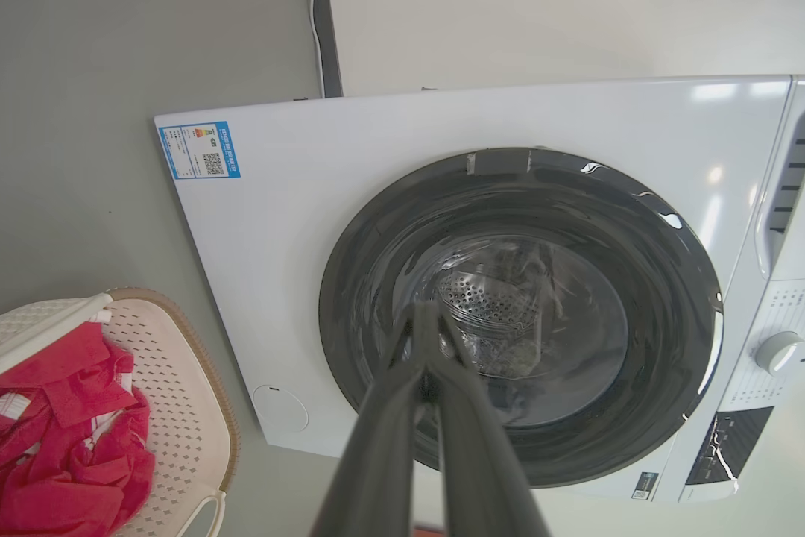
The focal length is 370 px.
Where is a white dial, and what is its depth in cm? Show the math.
Pixel: (777, 350)
Edges: (764, 368), (798, 335)
Apparent size = √((798 − 764)² + (368 − 335)²) = 47 px
True size ≈ 5.3 cm
Depth = focal length × true size ÷ apparent size = 370 × 5.3 ÷ 47 = 41.7 cm
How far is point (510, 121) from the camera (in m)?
0.36
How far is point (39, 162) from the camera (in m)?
0.34
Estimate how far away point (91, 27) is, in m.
0.37
